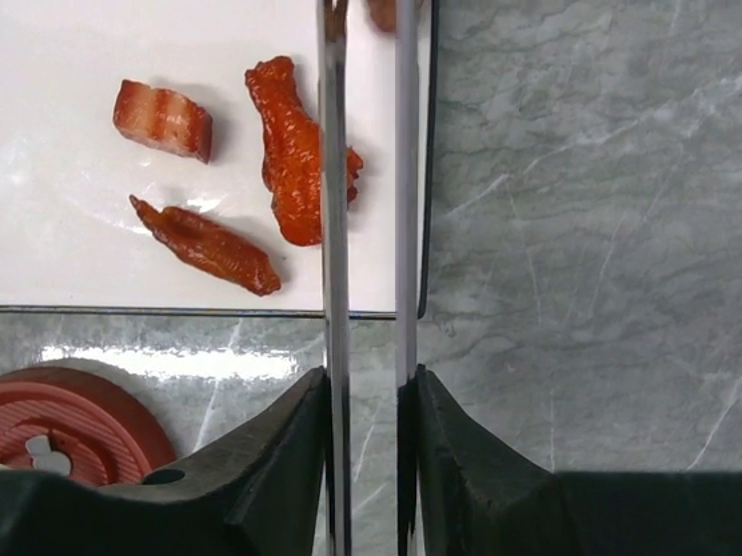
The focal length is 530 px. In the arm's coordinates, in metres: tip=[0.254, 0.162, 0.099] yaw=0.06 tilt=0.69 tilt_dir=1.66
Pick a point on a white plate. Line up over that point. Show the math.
White plate: pixel (48, 234)
Where the gripper would land: (384, 320)
Offset right in the image ≈ -0.139 m
Offset up in the image ≈ 0.040 m
Image right, in the arm's axes = (cos(yaw), sin(yaw)) = (cos(0.06), sin(0.06)) = (0.998, 0.060)
Image up, in the arm's axes = (-sin(yaw), cos(yaw)) = (-0.060, 0.998)
Move = offset right × image right + offset up × image up = -0.139 × (0.998, 0.060) + 0.040 × (-0.060, 0.998) = (-0.141, 0.032) m
Target = tip + move = (0.254, 0.162) + (-0.141, 0.032) = (0.113, 0.194) m
Distance to move = √((-0.141)² + 0.032²) = 0.145 m
Already lined up (within 0.02 m)? 0.145 ≥ 0.02, so no
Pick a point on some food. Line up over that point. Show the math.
Food: pixel (291, 134)
Where the gripper would land: (384, 320)
Offset right in the image ≈ -0.033 m
Offset up in the image ≈ 0.077 m
Image right, in the arm's axes = (cos(yaw), sin(yaw)) = (cos(0.06), sin(0.06)) = (0.998, 0.060)
Image up, in the arm's axes = (-sin(yaw), cos(yaw)) = (-0.060, 0.998)
Move = offset right × image right + offset up × image up = -0.033 × (0.998, 0.060) + 0.077 × (-0.060, 0.998) = (-0.038, 0.075) m
Target = tip + move = (0.254, 0.162) + (-0.038, 0.075) = (0.216, 0.237) m
Distance to move = √((-0.038)² + 0.075²) = 0.084 m
Already lined up (within 0.02 m)? 0.084 ≥ 0.02, so no
